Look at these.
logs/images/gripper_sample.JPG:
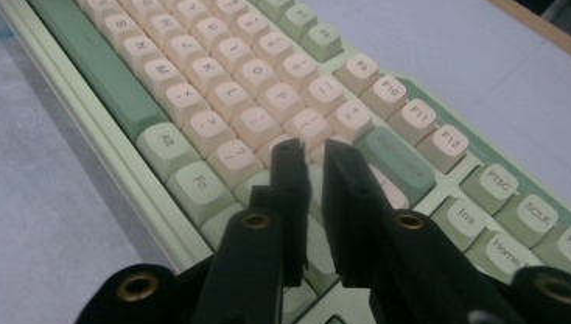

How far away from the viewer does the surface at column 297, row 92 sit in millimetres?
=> 165mm
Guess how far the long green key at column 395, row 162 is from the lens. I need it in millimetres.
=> 147mm
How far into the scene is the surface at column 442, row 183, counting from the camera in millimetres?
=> 154mm
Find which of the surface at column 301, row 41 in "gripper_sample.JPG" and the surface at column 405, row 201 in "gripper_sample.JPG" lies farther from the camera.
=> The surface at column 301, row 41 in "gripper_sample.JPG"
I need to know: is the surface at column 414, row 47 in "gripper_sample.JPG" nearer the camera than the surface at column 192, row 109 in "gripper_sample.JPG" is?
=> No
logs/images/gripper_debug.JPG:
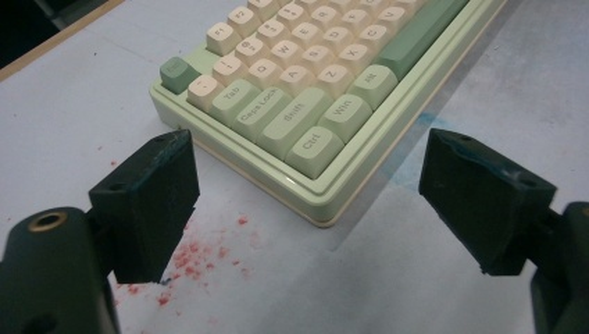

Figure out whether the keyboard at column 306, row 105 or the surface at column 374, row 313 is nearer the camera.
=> The surface at column 374, row 313
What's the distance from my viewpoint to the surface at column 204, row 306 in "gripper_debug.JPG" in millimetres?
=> 132mm
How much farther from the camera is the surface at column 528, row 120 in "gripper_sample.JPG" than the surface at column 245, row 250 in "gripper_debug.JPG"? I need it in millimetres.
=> 101mm
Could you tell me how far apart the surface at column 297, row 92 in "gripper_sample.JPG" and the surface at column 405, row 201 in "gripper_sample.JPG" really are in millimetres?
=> 71mm
